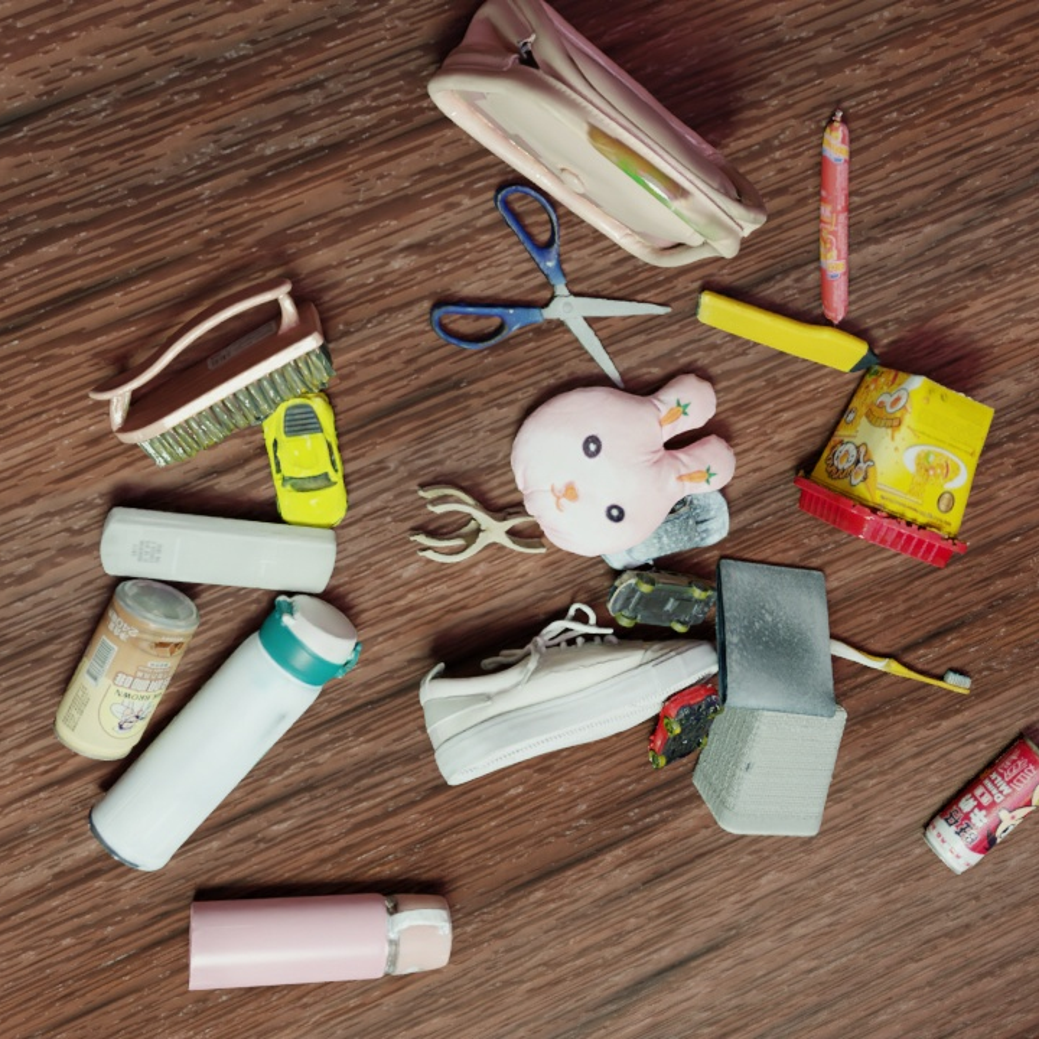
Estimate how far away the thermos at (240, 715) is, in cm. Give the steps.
Edge pixels: (337, 608), (107, 850)
Physical size parallel to the image plane ~ 23.8 cm
Apparent size = sqrt((337 - 107)**2 + (850 - 608)**2) = 334 px
Focal length ~ 1320 px
Distance = focal length * physical size / apparent size = 1320 * 23.8 / 334 = 94.1 cm
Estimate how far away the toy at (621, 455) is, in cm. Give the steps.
Edge pixels: (525, 511), (731, 446)
Physical size parallel to the image plane ~ 15.4 cm
Apparent size = sqrt((731 - 525)**2 + (511 - 446)**2) = 216 px
Distance = focal length * physical size / apparent size = 1320 * 15.4 / 216 = 94.1 cm
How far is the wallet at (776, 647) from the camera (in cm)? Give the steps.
Edge pixels: (776, 565), (776, 712)
Physical size parallel to the image plane ~ 11.5 cm
Apparent size = 712 - 565 = 147 px
Distance = focal length * physical size / apparent size = 1320 * 11.5 / 147 = 103.3 cm
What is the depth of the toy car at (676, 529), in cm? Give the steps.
Edge pixels: (601, 557), (729, 516)
Physical size parallel to the image plane ~ 10.1 cm
Apparent size = sqrt((729 - 601)**2 + (557 - 516)**2) = 134 px
Distance = focal length * physical size / apparent size = 1320 * 10.1 / 134 = 99.5 cm
